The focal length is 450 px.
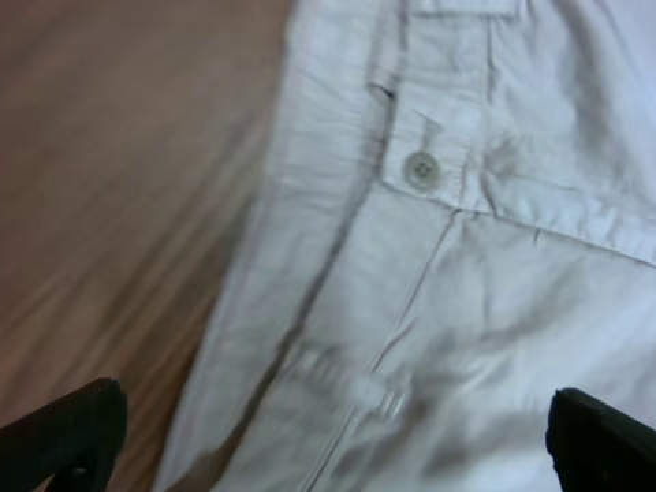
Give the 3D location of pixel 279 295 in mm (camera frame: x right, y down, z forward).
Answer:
(-23, 24, 216)

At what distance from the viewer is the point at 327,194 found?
0.716 feet

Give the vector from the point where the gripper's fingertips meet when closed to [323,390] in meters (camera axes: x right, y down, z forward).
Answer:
(-0.004, 0.036, 0.121)

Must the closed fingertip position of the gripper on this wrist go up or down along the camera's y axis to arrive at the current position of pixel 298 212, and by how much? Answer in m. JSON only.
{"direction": "up", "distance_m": 0.050}

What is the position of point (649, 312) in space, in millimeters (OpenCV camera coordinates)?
(170, 35, 227)

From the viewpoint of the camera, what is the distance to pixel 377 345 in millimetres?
218

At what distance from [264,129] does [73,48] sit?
0.098 m

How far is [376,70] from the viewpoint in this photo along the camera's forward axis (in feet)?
0.726

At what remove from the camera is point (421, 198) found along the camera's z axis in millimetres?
221

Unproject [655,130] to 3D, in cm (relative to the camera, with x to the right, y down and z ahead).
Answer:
(17.5, -6.2, 22.9)

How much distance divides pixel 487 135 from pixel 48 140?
21.3 centimetres

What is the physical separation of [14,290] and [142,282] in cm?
5.8

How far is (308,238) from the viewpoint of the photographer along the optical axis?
0.217 meters

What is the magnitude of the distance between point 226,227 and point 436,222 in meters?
0.104

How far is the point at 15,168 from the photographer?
0.690 ft

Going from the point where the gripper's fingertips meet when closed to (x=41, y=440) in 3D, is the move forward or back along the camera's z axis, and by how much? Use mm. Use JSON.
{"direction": "back", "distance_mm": 24}

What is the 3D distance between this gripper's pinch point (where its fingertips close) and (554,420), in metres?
0.046

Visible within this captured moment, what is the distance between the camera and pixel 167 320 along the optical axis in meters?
0.212

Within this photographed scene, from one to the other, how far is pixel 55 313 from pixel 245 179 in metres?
0.108

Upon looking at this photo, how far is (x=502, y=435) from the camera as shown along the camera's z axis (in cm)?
22.0

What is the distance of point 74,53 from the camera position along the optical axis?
21.3 cm

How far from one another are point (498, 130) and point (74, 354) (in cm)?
23.4
